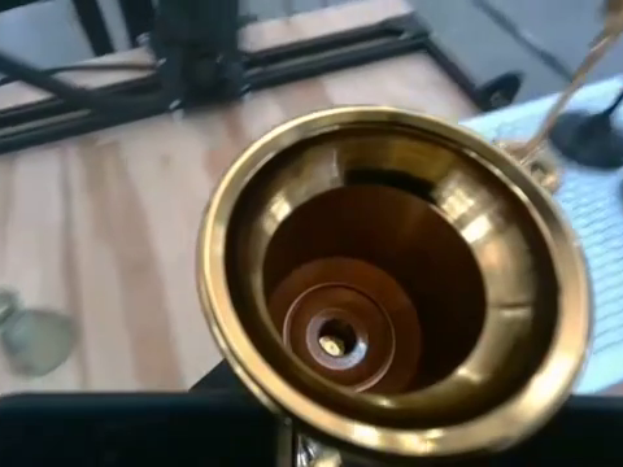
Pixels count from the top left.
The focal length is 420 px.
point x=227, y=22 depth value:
55.3cm
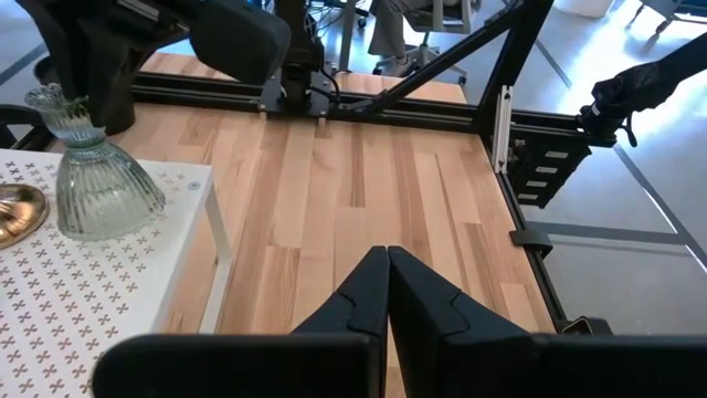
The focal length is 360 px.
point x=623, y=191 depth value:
225.4cm
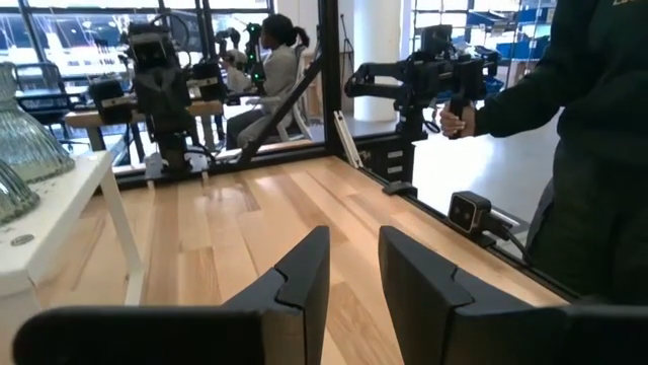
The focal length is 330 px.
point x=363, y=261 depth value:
42.7cm
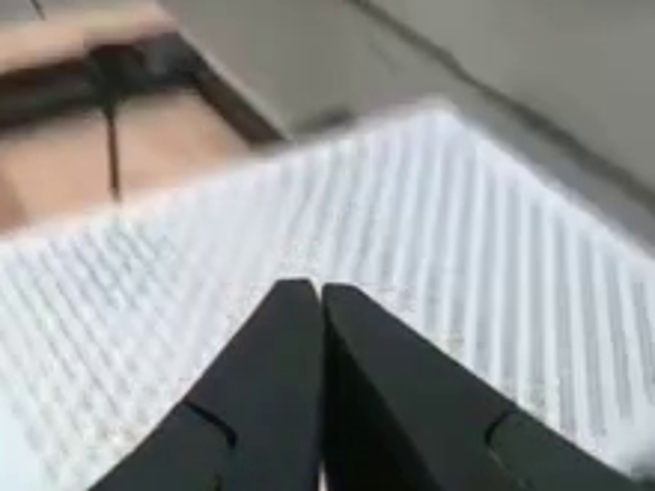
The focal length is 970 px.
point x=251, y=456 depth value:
6.7cm
